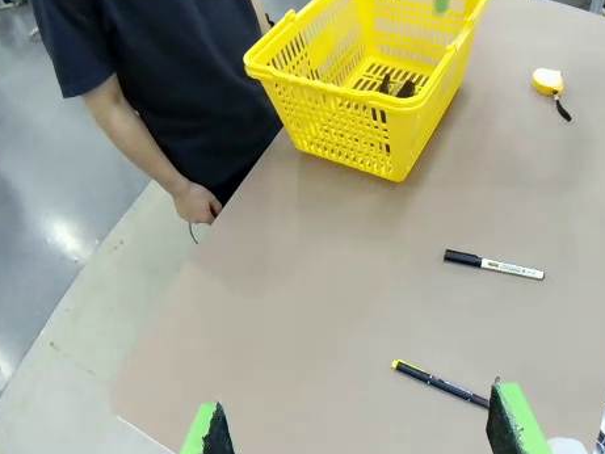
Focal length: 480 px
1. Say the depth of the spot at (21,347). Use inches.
It's 66.3 inches away.
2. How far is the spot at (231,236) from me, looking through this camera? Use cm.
68.6 centimeters, roughly.
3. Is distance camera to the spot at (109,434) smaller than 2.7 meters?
Yes.
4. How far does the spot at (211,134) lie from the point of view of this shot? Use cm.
The camera is 86.7 centimeters from the spot at (211,134).
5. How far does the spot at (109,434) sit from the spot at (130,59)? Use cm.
Straight line: 125.3 centimeters.
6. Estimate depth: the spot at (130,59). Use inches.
Looks like 27.7 inches.
